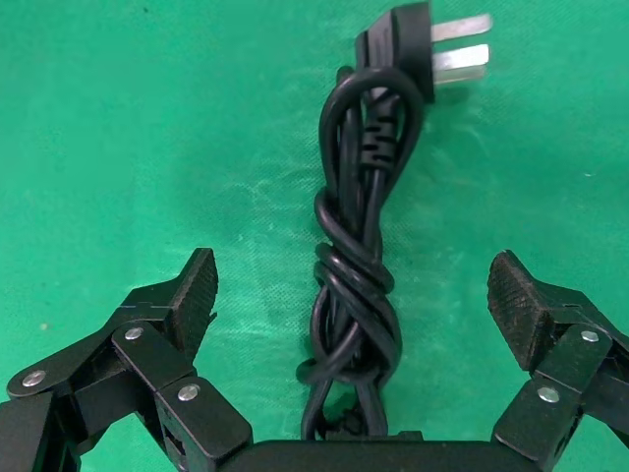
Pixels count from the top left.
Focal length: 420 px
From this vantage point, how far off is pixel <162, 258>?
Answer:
22.2 centimeters.
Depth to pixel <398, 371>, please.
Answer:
21.4 centimeters.
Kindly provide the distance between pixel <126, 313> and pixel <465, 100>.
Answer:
16.9 centimeters.
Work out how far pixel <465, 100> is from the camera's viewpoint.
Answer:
19.7 centimeters.
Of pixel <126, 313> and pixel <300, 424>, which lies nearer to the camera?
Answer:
Pixel <126, 313>.
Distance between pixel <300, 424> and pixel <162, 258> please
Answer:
11.3 centimeters.
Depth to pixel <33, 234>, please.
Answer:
22.9 centimeters.
